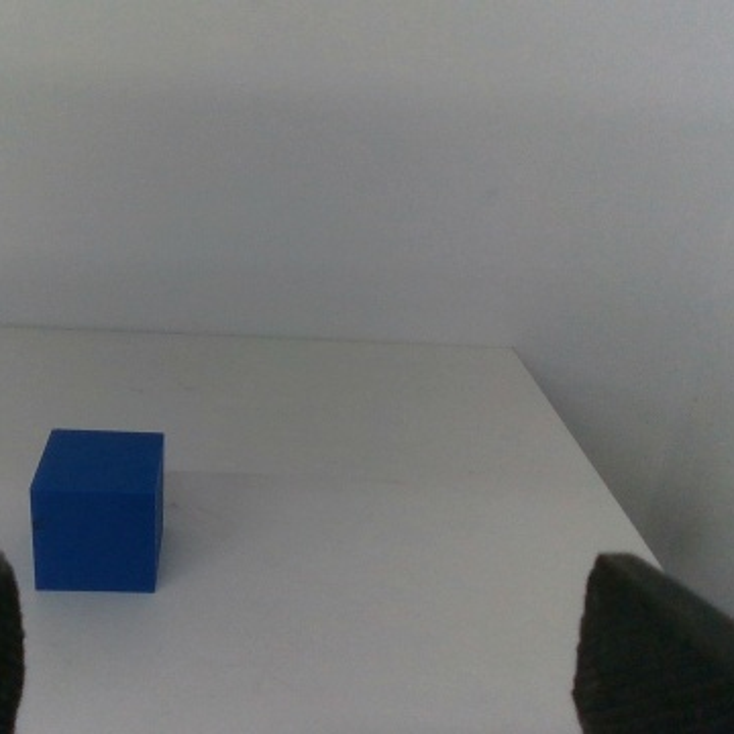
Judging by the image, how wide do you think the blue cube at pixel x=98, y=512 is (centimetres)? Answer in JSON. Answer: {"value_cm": 5.3}
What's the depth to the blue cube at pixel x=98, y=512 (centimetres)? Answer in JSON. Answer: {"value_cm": 37.4}
